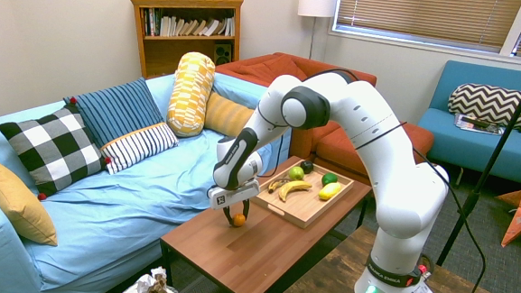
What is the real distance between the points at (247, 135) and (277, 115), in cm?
10.6
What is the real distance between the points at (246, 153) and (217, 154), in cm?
22.2
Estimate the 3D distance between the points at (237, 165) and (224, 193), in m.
0.247
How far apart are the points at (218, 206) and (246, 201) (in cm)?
12.2
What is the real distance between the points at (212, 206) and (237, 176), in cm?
23.3
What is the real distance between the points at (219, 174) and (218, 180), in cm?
2.5
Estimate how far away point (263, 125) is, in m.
0.996
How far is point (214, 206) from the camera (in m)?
1.311
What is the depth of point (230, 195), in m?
1.324
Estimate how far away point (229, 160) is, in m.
1.091
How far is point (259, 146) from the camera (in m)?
1.032
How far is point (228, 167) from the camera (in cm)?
110.5
